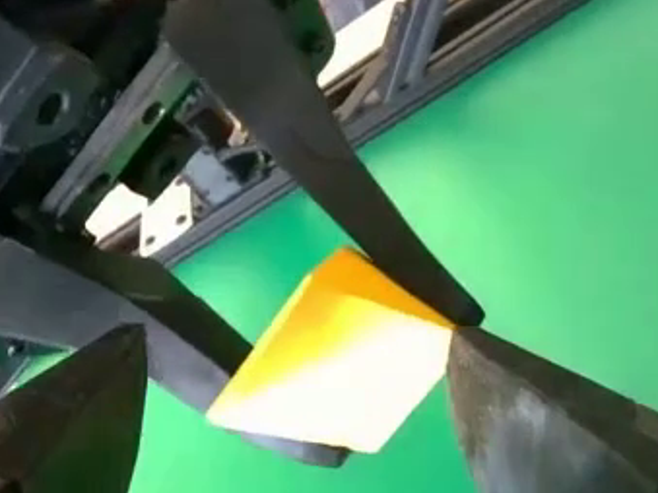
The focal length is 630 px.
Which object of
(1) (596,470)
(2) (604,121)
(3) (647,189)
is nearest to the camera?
(1) (596,470)

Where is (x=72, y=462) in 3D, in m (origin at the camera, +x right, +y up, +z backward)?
(-0.029, -0.025, -0.068)

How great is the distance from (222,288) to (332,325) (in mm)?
308

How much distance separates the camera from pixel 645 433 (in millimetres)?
73

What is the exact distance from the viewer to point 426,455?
26.3 cm

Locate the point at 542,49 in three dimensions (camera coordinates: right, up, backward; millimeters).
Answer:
(125, 117, -393)

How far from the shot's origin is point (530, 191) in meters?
0.326

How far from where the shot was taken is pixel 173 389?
11.8 centimetres

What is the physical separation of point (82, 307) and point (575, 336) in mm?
209

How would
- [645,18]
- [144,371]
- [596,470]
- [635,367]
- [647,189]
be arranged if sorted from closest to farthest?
[596,470] < [144,371] < [635,367] < [647,189] < [645,18]

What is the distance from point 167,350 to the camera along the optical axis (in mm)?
116

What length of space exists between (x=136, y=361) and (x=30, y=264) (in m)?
0.034

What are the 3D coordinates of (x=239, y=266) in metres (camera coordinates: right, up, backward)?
(-0.060, -0.014, -0.412)

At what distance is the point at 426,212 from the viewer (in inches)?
13.99

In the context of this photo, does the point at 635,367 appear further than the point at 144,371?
Yes

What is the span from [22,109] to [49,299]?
3.5 cm

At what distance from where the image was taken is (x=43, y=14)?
0.373ft

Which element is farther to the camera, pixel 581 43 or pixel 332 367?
pixel 581 43

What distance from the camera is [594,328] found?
0.263 m

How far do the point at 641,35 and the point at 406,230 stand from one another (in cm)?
30.8

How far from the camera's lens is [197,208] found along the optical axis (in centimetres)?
44.9

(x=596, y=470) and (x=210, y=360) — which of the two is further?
(x=210, y=360)
